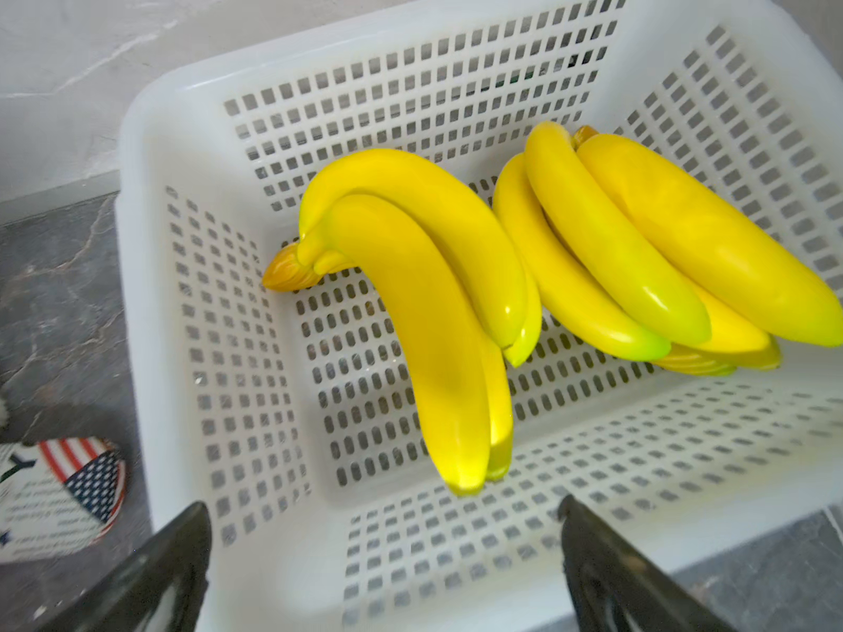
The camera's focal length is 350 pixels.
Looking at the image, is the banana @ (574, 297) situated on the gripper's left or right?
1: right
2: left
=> 1
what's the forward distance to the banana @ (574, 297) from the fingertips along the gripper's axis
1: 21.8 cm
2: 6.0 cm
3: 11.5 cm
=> 3
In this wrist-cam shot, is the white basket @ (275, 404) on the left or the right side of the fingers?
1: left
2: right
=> 1
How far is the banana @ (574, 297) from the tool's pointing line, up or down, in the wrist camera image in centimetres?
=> Up by 1.1 cm
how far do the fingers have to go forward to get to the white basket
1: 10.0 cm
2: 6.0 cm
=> 1
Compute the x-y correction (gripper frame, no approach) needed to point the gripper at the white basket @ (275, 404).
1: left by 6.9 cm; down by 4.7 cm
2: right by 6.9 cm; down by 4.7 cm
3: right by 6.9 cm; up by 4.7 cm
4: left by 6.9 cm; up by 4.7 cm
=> 1
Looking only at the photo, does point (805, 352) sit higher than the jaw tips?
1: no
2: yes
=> 2
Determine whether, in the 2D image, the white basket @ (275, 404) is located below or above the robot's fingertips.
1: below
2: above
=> 2
